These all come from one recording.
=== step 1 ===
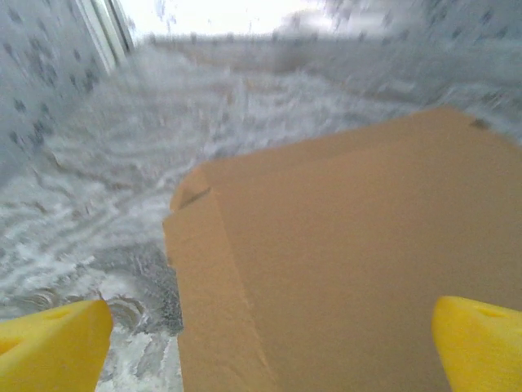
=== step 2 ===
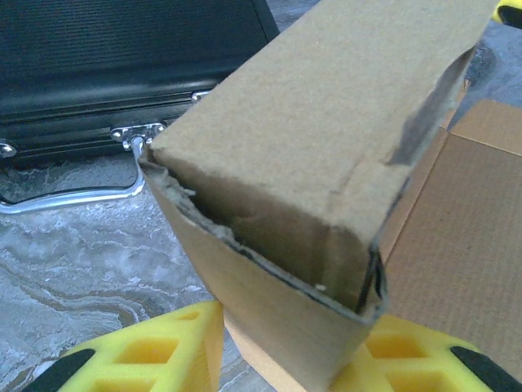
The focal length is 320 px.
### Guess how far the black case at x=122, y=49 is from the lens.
0.199 meters

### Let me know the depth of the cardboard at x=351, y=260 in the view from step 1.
0.173 meters

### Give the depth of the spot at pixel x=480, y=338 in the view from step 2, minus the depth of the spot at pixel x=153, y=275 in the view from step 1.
-0.037 meters

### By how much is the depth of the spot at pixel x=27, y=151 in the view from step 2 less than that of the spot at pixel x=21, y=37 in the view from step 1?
0.120 meters

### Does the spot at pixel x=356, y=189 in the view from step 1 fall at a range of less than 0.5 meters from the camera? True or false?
true

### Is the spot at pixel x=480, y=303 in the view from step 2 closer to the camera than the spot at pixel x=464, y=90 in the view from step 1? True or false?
true

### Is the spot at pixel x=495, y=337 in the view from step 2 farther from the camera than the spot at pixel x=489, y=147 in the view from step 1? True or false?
false

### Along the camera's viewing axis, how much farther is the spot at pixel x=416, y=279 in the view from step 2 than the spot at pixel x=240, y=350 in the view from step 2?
0.037 meters

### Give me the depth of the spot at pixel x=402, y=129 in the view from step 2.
0.057 meters

